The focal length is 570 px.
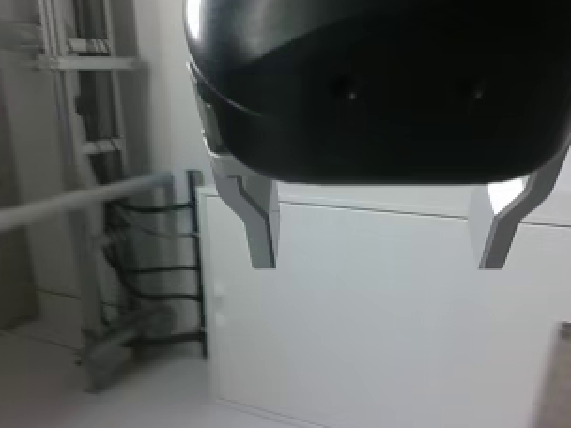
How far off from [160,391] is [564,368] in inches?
59.10

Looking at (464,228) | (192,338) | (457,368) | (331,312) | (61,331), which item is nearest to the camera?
(464,228)

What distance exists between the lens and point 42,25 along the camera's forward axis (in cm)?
170.1

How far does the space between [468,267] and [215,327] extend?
0.812m

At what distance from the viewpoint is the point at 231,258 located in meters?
1.638

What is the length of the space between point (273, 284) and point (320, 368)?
27.1cm

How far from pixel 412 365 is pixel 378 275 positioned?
0.253m

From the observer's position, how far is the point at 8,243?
2.390 meters

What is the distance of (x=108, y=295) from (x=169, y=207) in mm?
409

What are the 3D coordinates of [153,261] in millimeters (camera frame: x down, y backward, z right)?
(170, -2062, -465)

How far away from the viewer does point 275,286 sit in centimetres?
158.5

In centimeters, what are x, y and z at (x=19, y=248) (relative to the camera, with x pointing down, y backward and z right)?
(14.3, -243.3, -107.6)

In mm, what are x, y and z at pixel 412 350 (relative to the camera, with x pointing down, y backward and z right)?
(346, -1421, 321)

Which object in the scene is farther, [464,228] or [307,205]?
[307,205]

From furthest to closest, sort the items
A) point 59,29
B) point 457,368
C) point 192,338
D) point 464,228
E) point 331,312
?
point 192,338 → point 59,29 → point 331,312 → point 457,368 → point 464,228

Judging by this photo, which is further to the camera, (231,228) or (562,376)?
(231,228)

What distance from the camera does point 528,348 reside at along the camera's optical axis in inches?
49.85

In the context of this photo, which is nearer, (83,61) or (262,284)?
(262,284)

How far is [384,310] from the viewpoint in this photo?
1433mm

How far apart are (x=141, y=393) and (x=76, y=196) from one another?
689 mm

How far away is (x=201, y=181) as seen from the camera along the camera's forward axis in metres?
1.913

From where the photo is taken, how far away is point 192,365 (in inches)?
81.00

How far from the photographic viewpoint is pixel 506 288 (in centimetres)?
125.6
